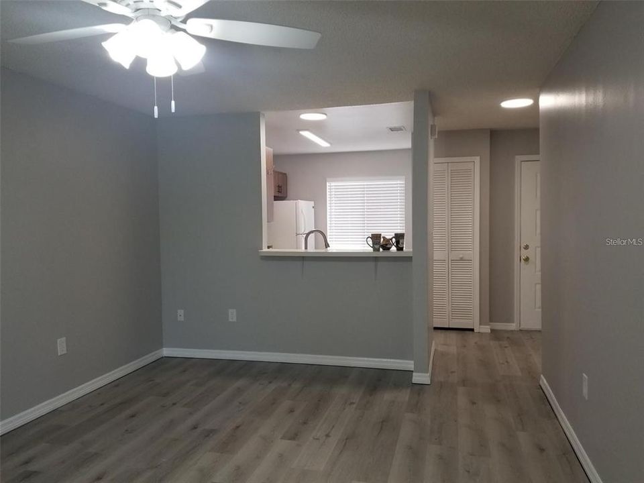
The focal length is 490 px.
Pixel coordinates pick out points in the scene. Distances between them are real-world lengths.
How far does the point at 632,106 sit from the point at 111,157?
3.61m

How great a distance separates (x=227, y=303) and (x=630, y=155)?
351 centimetres

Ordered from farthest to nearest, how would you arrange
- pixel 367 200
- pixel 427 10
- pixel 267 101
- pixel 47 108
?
pixel 367 200
pixel 267 101
pixel 47 108
pixel 427 10

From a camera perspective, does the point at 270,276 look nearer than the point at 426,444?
No

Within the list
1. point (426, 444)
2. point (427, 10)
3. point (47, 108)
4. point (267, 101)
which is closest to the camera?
point (427, 10)

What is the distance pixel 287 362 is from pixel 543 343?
7.05 feet

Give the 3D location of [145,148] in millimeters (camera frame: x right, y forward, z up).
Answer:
(-1614, 4453, 848)

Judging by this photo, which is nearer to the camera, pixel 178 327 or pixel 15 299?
pixel 15 299

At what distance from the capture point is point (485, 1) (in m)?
2.17

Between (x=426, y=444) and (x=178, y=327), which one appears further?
(x=178, y=327)

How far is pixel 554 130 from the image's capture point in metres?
3.14

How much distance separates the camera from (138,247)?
14.3 ft

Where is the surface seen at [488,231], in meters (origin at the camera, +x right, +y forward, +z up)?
(1.90, 5.59, 0.12)

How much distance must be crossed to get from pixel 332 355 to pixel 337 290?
59 cm

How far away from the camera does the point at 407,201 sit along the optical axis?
7.52 m

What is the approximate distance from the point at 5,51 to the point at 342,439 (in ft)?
9.59

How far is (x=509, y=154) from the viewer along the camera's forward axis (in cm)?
557

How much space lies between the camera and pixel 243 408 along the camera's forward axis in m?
3.38

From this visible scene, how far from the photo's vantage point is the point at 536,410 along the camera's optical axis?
3.26 m

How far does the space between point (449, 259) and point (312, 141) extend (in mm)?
2384

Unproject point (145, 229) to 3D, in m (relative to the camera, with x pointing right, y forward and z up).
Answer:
(-1.61, 4.45, 0.11)

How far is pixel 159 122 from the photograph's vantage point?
4.61 meters

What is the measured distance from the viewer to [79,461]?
2.65 m
